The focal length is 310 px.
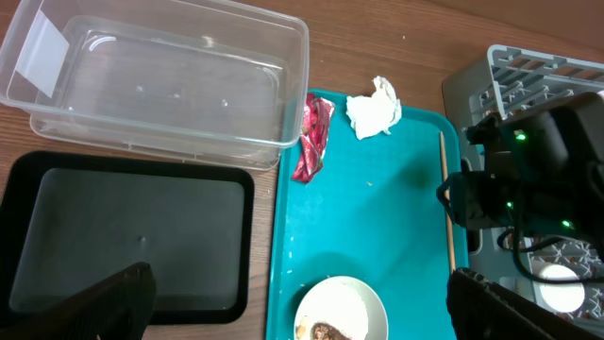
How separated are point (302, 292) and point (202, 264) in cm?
13.6

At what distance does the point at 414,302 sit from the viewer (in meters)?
0.442

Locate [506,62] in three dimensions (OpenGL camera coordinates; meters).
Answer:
(0.343, 0.182, -0.512)

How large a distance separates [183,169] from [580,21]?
0.950 m

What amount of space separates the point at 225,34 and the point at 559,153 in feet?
1.360

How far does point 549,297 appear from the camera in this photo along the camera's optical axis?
38.1 cm

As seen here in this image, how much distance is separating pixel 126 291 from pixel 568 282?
1.567ft

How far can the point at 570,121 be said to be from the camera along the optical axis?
0.785 feet

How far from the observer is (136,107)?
423 mm

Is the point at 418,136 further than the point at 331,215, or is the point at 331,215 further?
the point at 418,136

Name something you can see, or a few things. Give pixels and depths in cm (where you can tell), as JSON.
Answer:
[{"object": "clear tub", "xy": [161, 86]}, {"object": "black tray", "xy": [133, 227], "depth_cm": 38.3}]

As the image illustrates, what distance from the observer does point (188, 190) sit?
410mm

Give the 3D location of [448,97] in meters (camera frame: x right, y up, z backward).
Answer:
(0.264, 0.132, -0.552)

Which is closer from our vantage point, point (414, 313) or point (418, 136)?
point (414, 313)

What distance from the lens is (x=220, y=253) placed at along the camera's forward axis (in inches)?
15.68

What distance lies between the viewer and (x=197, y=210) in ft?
1.332

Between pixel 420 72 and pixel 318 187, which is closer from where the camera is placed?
pixel 318 187

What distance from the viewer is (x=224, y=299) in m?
0.385
